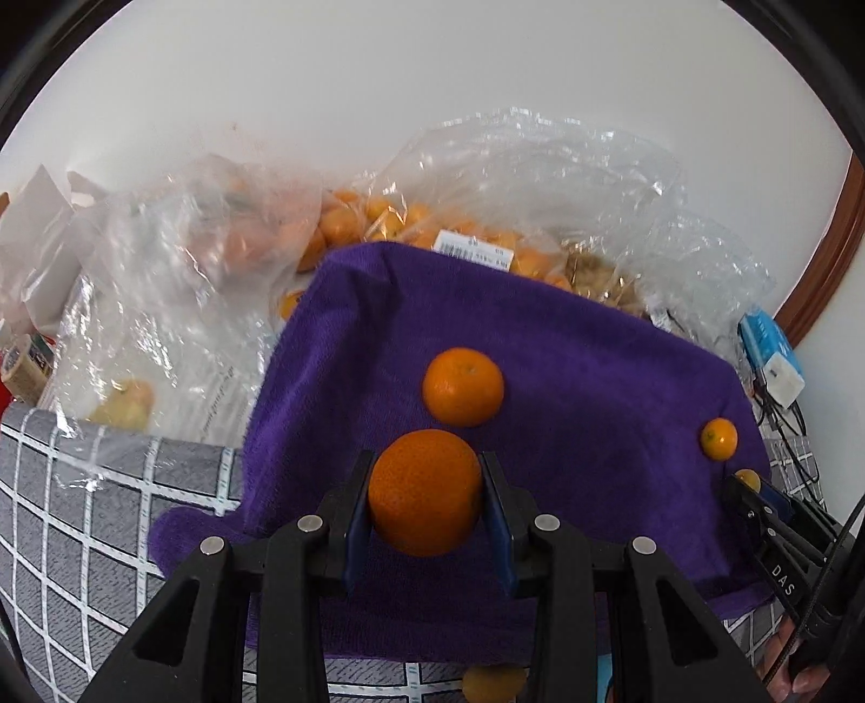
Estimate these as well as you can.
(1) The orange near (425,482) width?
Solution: 33 mm
